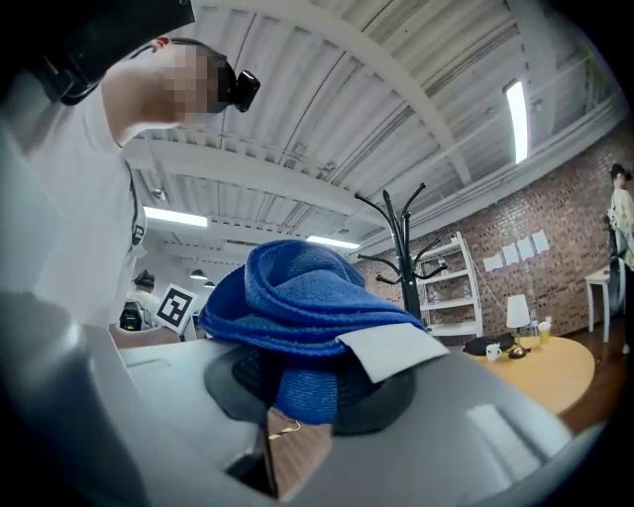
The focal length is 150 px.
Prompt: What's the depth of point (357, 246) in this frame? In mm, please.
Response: 3006 mm.

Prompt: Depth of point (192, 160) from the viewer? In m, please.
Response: 1.186 m from the camera.

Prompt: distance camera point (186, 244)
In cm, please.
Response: It's about 370.7 cm away.

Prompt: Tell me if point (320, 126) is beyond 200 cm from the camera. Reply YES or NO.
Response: NO

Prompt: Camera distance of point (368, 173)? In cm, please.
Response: I'd estimate 192.9 cm.

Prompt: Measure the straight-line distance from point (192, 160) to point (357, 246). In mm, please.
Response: The distance is about 2954 mm.

